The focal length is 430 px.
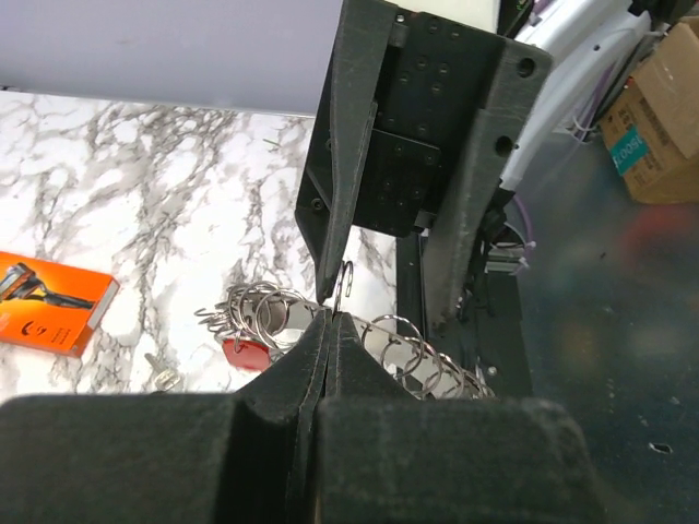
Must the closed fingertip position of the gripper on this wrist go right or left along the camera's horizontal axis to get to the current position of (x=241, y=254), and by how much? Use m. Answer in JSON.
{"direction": "left", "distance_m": 0.141}

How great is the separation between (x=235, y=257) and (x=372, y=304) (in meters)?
0.19

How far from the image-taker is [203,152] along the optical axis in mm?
666

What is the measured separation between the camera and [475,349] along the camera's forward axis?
0.52m

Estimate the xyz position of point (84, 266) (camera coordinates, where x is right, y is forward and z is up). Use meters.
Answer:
(-0.343, 0.543, 0.000)

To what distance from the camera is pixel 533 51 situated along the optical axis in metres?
0.17

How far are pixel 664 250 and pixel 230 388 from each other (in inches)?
25.07

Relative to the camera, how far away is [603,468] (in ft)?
1.50

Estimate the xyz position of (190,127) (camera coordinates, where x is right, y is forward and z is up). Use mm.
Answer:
(-264, 694, 229)

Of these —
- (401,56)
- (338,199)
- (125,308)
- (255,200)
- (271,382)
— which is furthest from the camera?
(255,200)

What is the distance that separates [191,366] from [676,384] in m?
0.58

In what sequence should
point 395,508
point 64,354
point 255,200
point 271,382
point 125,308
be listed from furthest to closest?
point 255,200, point 125,308, point 64,354, point 271,382, point 395,508

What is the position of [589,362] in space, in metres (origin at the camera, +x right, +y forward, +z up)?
(0.291, 0.522, -0.118)

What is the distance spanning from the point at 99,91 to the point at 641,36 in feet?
2.67

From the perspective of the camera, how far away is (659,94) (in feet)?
1.97

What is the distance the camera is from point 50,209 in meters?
0.59

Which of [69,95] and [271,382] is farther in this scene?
[69,95]

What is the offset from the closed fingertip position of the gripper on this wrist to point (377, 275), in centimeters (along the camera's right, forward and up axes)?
(3.9, 42.0, 0.8)

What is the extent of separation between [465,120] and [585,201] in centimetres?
57.1

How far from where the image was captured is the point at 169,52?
69.3 cm

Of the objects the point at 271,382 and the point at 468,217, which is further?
the point at 468,217

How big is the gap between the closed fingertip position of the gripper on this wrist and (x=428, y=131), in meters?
0.10

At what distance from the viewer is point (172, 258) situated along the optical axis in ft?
1.84

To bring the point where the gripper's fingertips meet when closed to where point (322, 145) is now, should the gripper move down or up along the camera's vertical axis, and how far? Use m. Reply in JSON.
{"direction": "up", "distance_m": 0.074}

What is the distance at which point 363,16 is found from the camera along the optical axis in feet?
0.54

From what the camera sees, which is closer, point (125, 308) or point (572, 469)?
point (572, 469)

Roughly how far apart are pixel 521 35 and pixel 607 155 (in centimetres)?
51.9
